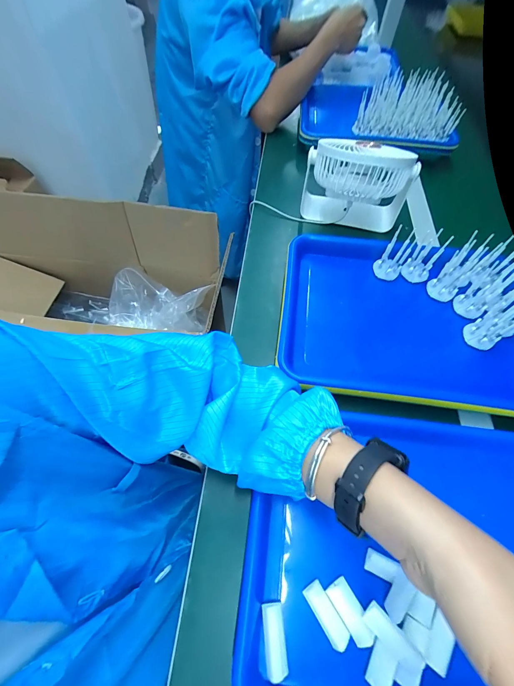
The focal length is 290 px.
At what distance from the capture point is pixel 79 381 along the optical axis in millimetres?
198

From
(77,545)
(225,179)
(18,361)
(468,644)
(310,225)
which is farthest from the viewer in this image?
(225,179)

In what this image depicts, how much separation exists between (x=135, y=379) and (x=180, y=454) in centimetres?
37.8

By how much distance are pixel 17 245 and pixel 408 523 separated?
3.118ft

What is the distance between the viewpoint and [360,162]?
15.73 inches

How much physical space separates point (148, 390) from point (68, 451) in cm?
6.6

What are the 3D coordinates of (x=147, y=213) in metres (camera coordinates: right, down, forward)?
(-0.242, -0.285, 0.637)

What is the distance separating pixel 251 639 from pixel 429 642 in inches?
5.91

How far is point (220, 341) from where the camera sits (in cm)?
28.3

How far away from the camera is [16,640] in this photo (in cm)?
17.5

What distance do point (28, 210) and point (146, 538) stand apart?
71.7 cm

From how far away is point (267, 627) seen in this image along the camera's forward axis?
25.2 centimetres

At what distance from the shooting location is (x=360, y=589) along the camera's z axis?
0.886 ft

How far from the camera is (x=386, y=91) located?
0.648m

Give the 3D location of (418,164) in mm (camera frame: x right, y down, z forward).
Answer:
(249, -275, 446)

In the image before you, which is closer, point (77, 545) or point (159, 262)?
point (77, 545)

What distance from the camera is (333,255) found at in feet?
1.484

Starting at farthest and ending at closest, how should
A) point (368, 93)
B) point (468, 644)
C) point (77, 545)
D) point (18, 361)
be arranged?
point (368, 93)
point (77, 545)
point (18, 361)
point (468, 644)

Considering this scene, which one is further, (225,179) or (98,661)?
(225,179)

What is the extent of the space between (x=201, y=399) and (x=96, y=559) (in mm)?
142

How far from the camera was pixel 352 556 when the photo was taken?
0.283 m

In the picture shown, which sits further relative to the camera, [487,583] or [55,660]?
[55,660]

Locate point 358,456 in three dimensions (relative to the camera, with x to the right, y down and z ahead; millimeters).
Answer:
(69, 78, 198)
